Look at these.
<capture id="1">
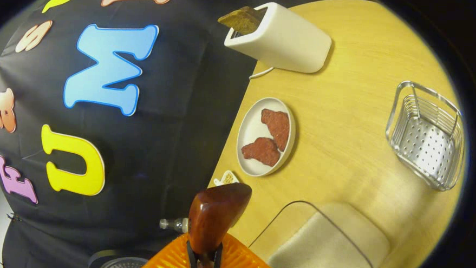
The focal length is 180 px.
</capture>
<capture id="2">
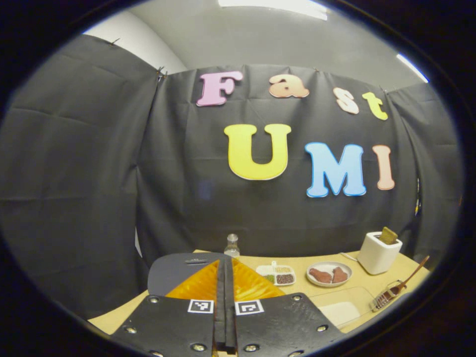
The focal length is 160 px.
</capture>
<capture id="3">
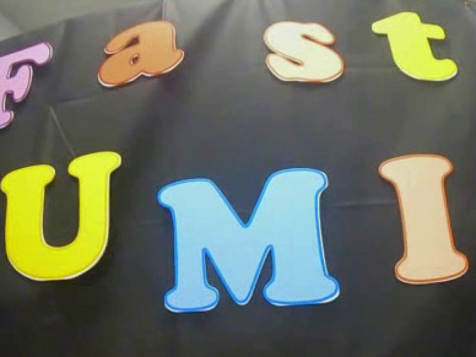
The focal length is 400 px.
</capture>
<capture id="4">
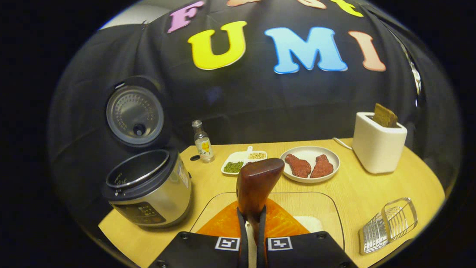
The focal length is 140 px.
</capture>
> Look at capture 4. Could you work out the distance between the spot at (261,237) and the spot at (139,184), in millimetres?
The 3D distance between the spot at (261,237) and the spot at (139,184) comes to 245 mm.
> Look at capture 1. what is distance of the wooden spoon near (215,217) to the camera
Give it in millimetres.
The wooden spoon near (215,217) appears at a camera distance of 77 mm.
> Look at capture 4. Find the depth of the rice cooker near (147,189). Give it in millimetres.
The picture puts the rice cooker near (147,189) at a depth of 192 mm.
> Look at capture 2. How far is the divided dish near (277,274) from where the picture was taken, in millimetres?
In camera coordinates, the divided dish near (277,274) has a depth of 521 mm.
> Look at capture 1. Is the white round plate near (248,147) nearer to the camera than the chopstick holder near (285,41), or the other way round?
Of the chopstick holder near (285,41) and the white round plate near (248,147), the shallower in depth is the chopstick holder.
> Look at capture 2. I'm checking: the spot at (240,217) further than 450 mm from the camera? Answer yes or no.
yes
